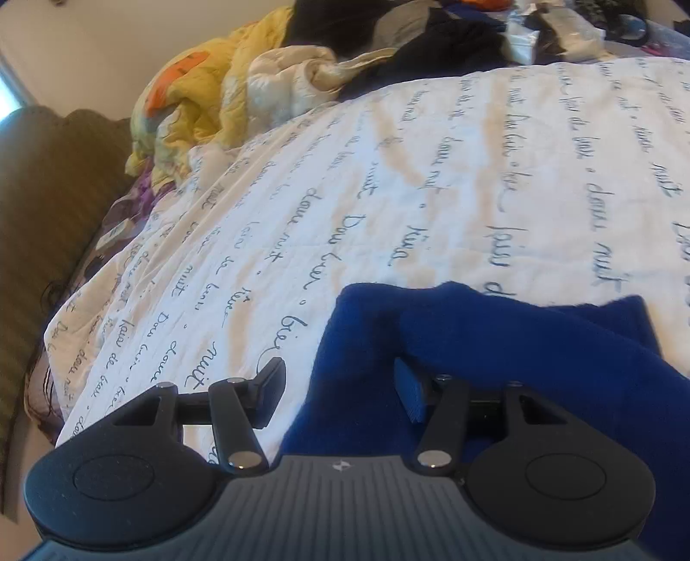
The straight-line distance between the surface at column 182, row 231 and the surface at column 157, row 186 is 41.9 cm.
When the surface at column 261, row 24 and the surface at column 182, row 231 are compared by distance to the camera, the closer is the surface at column 182, row 231.
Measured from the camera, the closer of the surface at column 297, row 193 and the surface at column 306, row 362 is the surface at column 306, row 362.
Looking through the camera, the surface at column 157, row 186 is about 70.2 cm away.
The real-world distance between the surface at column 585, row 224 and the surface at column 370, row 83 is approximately 43.9 cm.
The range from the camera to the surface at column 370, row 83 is 45.8 cm.
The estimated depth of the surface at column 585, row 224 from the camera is 15.7 cm.
